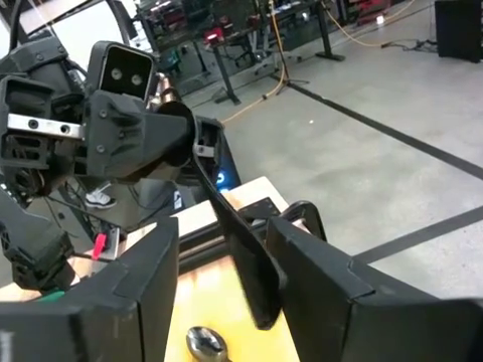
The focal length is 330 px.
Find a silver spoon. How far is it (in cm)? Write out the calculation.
Position in the image: (206, 343)
Edges: (187, 343), (225, 343)
Size in pixels = 225 - 187 = 38 px
True size ≈ 4.4 cm
Distance from the camera = focal length × true size / size in pixels = 330 × 4.4 / 38 = 38.2 cm
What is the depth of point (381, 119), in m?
2.36
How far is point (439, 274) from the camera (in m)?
1.22
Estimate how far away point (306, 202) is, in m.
0.49
